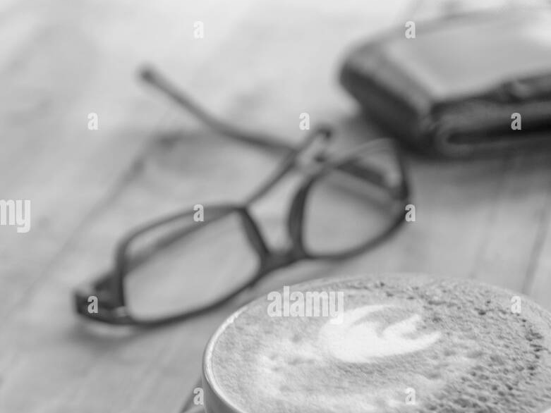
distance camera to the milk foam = 16.3 inches.
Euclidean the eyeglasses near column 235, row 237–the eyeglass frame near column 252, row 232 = 1.4 inches.
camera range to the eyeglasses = 24.5 inches.
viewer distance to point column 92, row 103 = 28.4 inches.
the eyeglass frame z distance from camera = 23.2 inches.
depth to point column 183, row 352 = 21.4 inches.
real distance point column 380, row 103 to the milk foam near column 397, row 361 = 11.0 inches.
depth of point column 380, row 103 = 26.6 inches.
